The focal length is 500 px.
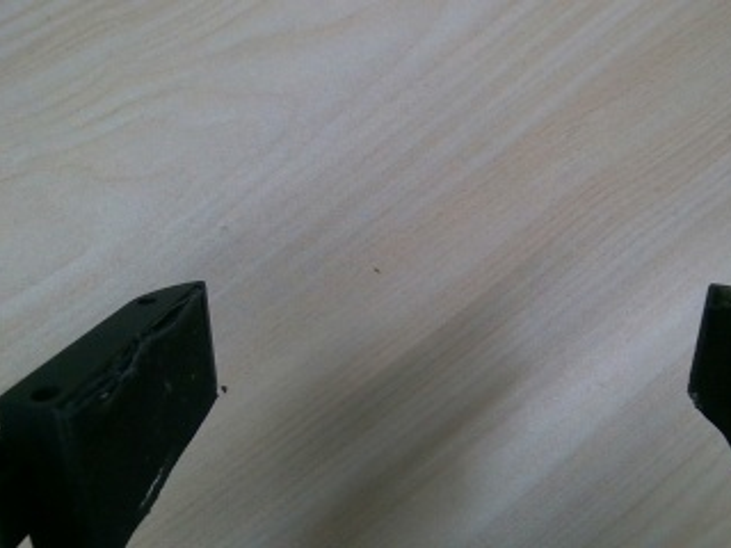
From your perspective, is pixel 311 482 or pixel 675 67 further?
pixel 675 67

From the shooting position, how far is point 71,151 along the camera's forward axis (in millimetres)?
147

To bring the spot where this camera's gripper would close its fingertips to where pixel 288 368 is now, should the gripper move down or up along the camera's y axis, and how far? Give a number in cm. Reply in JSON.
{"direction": "down", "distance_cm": 1.8}

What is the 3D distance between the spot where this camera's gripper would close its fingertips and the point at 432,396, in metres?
0.036

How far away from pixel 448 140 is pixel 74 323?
0.117 meters

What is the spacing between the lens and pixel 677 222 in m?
0.145

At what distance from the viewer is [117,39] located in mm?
153

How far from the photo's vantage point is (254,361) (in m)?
0.138

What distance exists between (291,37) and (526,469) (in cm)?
14.4

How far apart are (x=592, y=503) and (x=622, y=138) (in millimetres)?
109

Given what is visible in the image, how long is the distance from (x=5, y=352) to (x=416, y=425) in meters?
0.111

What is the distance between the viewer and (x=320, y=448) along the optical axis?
0.440ft

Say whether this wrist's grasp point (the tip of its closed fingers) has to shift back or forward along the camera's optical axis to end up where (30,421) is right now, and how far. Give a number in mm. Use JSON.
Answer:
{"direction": "back", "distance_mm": 52}

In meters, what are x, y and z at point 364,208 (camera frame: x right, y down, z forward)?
(0.000, -0.019, 0.145)

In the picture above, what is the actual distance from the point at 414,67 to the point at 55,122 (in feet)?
0.346

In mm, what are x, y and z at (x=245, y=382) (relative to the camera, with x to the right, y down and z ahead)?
(-32, 29, 137)

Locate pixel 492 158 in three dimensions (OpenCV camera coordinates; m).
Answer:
(0.039, -0.035, 0.148)

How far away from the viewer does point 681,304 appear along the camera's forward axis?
0.141 metres

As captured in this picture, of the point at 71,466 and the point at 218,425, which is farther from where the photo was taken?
the point at 218,425

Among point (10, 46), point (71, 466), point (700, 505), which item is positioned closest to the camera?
point (71, 466)

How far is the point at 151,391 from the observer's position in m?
0.075

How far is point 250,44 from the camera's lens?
0.153 meters

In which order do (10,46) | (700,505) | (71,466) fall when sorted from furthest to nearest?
1. (10,46)
2. (700,505)
3. (71,466)

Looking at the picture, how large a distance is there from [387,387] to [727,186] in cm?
12.4

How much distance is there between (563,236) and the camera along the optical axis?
0.144 meters

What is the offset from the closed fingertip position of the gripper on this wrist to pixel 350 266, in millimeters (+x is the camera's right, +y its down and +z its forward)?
(-23, -10, 30)
